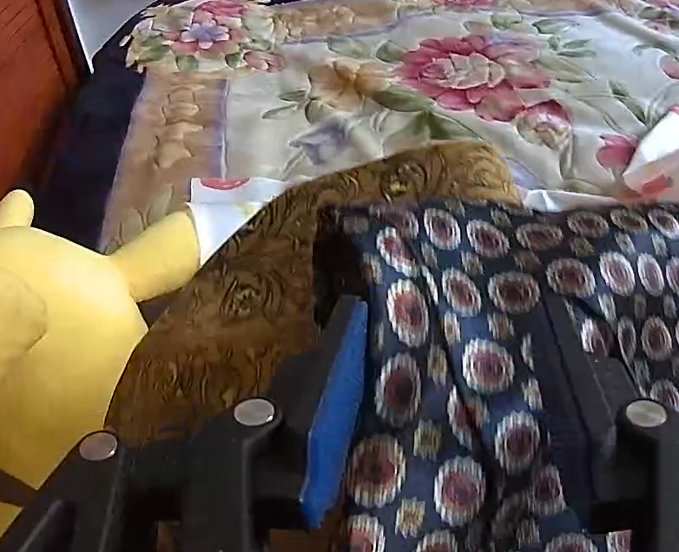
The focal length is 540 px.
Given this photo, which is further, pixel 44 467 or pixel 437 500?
pixel 44 467

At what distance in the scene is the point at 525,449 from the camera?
4.97 inches

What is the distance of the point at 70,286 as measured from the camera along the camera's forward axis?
34.8 cm

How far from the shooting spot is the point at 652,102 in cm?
72.2

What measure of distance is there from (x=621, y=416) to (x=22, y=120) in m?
0.91

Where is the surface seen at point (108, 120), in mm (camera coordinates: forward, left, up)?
(753, 369, 221)

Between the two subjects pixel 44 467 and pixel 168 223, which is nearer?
pixel 44 467

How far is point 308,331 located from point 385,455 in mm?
74

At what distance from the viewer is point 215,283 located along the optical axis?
22.0 centimetres

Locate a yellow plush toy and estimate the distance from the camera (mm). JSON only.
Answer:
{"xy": [5, 337], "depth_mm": 277}

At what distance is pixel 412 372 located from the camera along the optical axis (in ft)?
0.43

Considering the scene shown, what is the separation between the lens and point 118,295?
0.39 m

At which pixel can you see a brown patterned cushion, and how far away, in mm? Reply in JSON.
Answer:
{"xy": [257, 259], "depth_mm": 217}

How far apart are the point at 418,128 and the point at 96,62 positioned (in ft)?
2.06

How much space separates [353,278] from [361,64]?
79.8 cm

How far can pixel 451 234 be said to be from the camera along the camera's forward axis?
16.0 cm

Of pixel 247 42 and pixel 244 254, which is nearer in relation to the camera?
pixel 244 254

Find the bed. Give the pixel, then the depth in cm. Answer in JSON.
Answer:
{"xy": [379, 85], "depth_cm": 81.1}

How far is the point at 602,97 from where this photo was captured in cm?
74.6

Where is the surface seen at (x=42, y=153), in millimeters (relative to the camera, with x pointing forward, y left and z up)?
(793, 515, 178)
